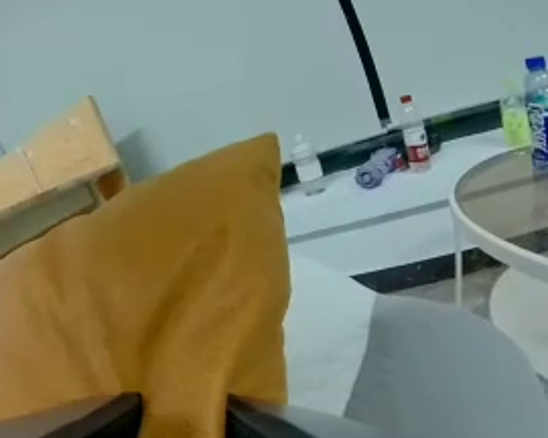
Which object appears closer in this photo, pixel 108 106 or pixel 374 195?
pixel 374 195

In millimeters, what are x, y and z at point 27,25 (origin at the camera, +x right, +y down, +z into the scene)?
(-1065, -961, 1000)

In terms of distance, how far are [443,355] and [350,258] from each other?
75.4 centimetres

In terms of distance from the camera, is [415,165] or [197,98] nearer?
[415,165]

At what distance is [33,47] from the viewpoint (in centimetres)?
104.1

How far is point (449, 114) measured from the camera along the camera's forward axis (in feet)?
3.585

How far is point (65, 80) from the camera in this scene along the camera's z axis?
1103 millimetres

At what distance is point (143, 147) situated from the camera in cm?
120.8

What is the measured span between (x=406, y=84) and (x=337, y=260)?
660 mm

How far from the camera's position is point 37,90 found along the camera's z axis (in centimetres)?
112.1

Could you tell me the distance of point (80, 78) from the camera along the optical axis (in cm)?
110.1

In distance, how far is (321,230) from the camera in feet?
3.459

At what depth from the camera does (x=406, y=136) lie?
0.951m

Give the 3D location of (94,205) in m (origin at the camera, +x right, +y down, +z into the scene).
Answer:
(-0.599, -0.054, 0.914)

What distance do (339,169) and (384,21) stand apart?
0.555 metres

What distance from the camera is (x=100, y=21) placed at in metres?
1.009

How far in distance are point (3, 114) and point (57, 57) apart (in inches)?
19.93

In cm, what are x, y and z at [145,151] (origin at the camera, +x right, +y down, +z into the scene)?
(-53.3, -30.1, 121.2)

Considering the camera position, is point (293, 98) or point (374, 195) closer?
point (374, 195)

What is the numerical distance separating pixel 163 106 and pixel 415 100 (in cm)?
93.5

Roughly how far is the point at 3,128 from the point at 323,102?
160.4 centimetres
